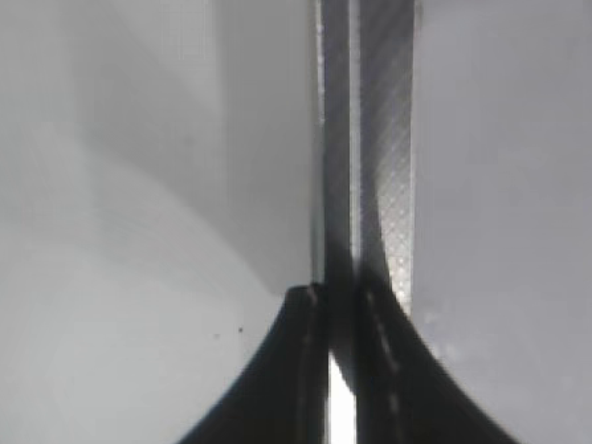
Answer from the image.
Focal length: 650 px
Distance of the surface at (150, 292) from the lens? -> 12.7 centimetres
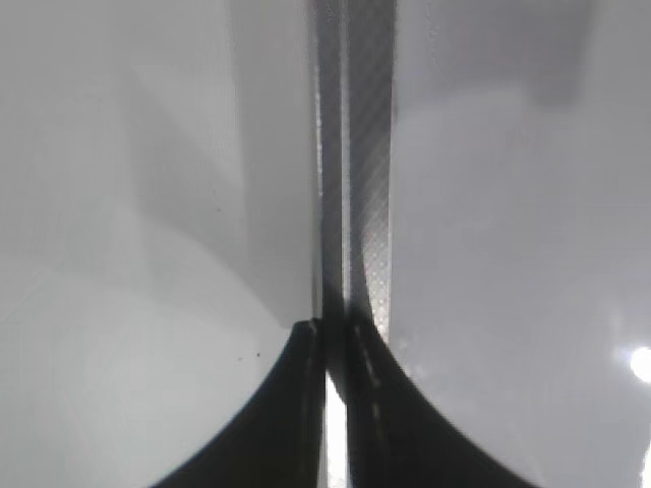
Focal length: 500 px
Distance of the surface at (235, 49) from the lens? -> 10.4 centimetres
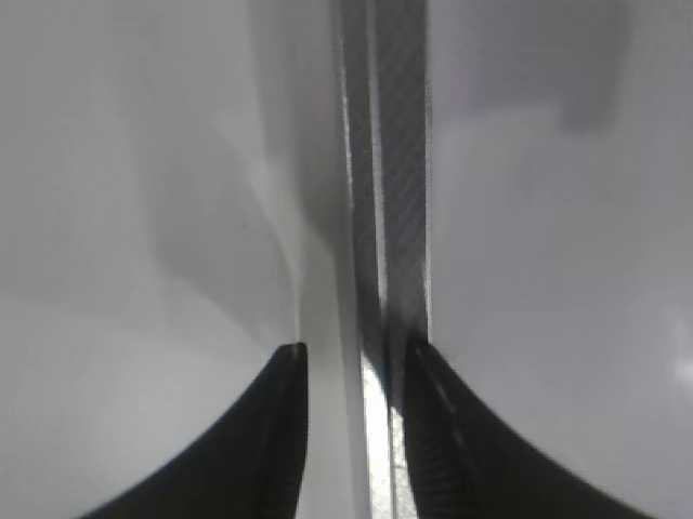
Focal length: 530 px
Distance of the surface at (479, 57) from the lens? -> 10.6 centimetres
